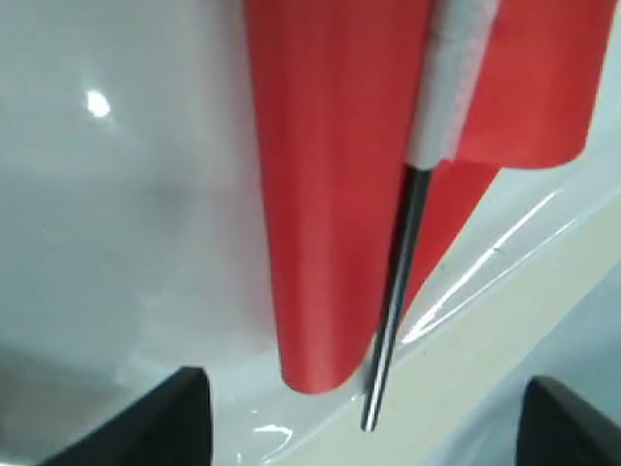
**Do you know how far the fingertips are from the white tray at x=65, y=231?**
6.3 cm

